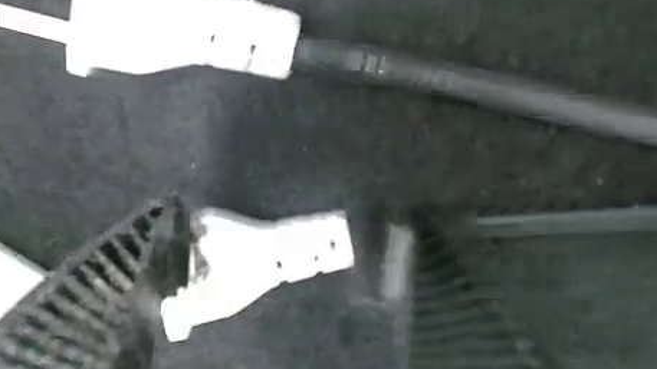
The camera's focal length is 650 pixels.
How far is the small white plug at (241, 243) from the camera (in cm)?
14.4
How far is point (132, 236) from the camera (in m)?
0.113
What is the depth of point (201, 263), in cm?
13.6
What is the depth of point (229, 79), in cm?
12.8
